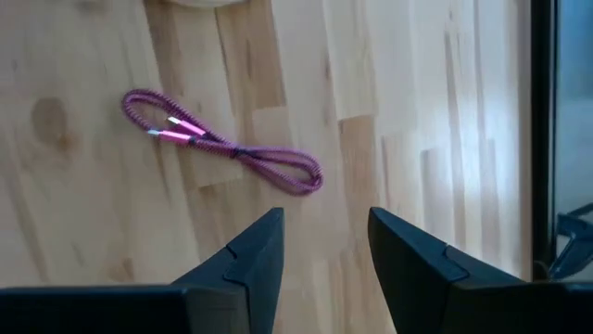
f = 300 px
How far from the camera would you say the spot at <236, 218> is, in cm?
Depth: 23.3 centimeters.
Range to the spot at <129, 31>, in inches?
That's 7.5 inches.
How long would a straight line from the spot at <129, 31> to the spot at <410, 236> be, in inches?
About 8.2 inches apart.
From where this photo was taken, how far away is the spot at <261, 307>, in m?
I'd say 0.071 meters.
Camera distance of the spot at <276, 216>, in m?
Roughly 0.097 meters.
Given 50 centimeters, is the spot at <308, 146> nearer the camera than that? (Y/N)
Y
